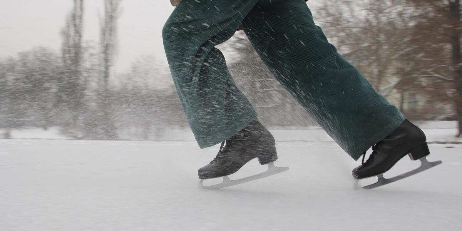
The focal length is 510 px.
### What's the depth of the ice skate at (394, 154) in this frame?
about 1.51 m

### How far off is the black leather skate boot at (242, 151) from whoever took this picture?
about 1.64 m

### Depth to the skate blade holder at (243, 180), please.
about 1.64 m

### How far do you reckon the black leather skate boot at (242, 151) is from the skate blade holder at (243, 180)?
about 0.09 m

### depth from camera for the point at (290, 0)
about 1.60 m

